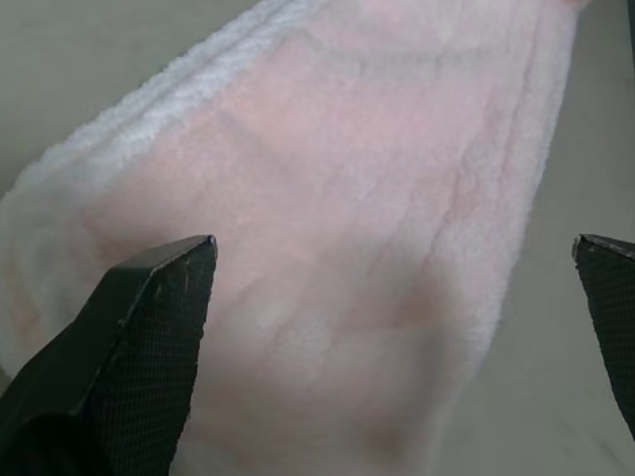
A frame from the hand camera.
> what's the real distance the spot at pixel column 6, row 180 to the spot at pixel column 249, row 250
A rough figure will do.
6 cm
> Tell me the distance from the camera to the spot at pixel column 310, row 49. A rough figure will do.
17 cm
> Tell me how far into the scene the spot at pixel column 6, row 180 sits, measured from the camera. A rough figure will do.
13 cm
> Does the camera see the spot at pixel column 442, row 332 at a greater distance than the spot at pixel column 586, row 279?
yes
